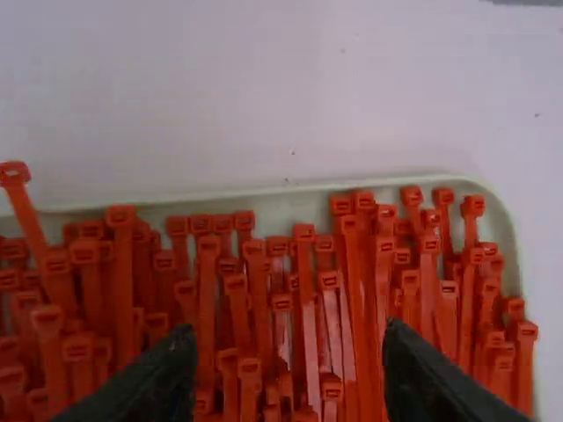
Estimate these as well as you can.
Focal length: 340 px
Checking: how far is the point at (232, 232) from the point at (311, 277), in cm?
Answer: 4.0 centimetres
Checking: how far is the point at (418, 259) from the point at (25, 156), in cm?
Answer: 17.4 centimetres
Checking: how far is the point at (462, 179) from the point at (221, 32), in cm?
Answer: 13.6 centimetres
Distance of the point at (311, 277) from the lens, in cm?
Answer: 15.1 centimetres
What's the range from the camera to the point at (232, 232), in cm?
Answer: 15.0 centimetres
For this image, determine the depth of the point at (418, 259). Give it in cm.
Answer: 15.7 centimetres
